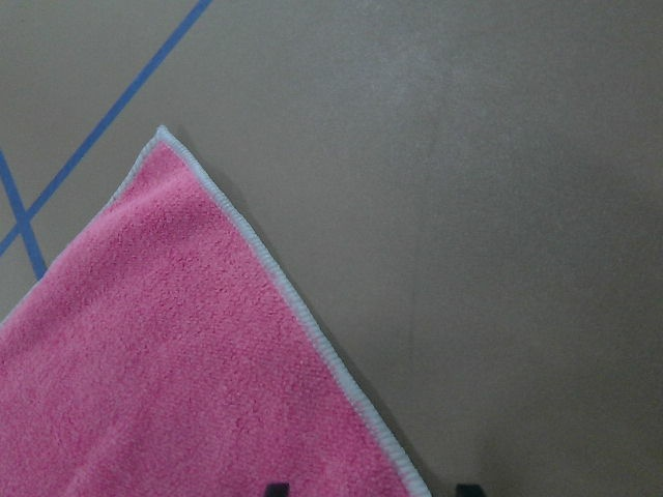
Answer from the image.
The depth of the surface at (x=123, y=111) exceeds that of the surface at (x=624, y=329) by 15.2 centimeters.
The depth of the surface at (x=110, y=91) exceeds that of the surface at (x=645, y=460) by 17.5 centimeters.
As far as I can tell, the surface at (x=290, y=28) is 25.2 centimeters from the camera.
The photo places the surface at (x=168, y=168) at a depth of 26.4 centimeters.
As the crow flies, the surface at (x=645, y=460) to the surface at (x=624, y=329) is 3.8 centimeters.
The distance between the camera and the surface at (x=103, y=217) comes out to 27.6 centimeters.
Going straight from the surface at (x=103, y=217) to the surface at (x=123, y=111) covers 7.4 centimeters.
